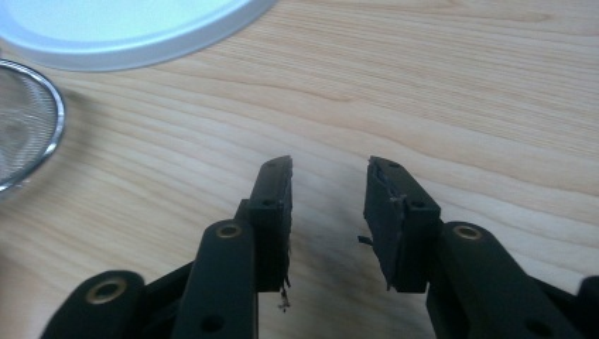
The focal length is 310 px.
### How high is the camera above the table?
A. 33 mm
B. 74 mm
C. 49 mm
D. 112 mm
D

